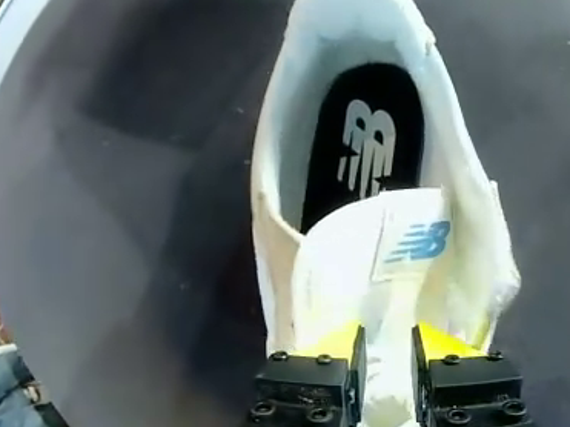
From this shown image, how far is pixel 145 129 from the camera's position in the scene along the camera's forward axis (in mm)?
249

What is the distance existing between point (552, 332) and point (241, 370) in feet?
0.694

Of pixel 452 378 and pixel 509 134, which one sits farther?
pixel 509 134

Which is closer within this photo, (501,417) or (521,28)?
(501,417)

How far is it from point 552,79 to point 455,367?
22.4cm

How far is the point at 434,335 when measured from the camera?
0.291ft

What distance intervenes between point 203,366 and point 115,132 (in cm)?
20.4

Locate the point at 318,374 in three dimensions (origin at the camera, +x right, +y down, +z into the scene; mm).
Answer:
(6, 42, 77)

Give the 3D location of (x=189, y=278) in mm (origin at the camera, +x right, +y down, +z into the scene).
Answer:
(-70, 45, 221)

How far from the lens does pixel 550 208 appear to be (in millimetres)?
155

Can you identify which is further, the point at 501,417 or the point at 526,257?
the point at 526,257

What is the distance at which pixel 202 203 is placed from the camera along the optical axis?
0.223 meters

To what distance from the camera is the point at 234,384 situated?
20.5cm

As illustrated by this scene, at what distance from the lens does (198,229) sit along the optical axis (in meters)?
0.222

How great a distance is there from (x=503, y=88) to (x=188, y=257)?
9.84 inches

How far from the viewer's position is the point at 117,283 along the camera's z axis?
24.2 cm

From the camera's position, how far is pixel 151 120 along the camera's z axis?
0.248m
